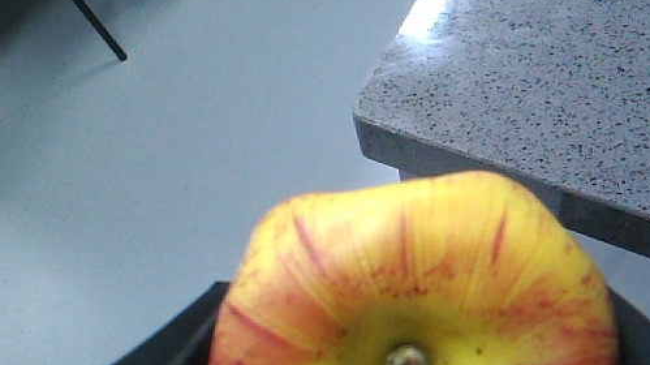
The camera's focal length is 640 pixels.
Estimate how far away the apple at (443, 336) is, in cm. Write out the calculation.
True size ≈ 5.7 cm
Edge pixels: (214, 336), (616, 336)
Size in the image = 616 − 214 = 402 px
Distance from the camera = focal length × true size ÷ size in the image = 640 × 5.7 ÷ 402 = 9.1 cm
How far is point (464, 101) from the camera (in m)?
0.347
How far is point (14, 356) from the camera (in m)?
1.168
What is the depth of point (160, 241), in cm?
127.6
